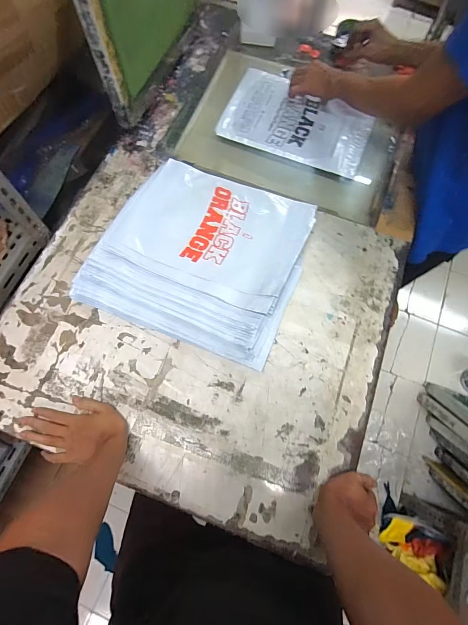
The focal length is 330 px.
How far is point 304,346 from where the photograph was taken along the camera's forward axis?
632 mm

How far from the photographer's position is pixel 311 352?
0.628m

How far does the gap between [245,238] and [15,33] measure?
523 mm

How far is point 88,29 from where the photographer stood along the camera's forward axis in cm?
57.9

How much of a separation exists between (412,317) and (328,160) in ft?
3.397

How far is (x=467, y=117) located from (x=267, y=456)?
0.661m

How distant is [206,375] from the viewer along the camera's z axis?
1.995 feet

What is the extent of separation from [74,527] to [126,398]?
281 mm

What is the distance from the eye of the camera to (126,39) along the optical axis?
64.9 centimetres

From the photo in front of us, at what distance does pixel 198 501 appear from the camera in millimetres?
540

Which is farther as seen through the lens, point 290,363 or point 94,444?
point 290,363

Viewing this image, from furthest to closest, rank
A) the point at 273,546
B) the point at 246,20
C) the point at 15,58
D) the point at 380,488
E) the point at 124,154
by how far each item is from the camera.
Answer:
the point at 380,488, the point at 246,20, the point at 124,154, the point at 15,58, the point at 273,546

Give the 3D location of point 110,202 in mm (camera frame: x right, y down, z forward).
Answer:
(-273, -242, 726)

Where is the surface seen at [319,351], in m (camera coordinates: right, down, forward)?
(0.165, 0.074, 0.630)

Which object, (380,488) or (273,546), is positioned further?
(380,488)

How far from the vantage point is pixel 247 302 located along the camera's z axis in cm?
62.7

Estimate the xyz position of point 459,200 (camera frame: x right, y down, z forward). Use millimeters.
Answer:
(451, -223, 657)

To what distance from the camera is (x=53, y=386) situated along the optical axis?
595 mm

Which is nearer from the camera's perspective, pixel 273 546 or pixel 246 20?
pixel 273 546

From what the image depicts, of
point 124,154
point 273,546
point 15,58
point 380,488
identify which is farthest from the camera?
point 380,488

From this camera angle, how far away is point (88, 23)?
1.867 feet

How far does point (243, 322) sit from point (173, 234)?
0.795 ft

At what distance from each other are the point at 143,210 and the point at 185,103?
1.187 ft
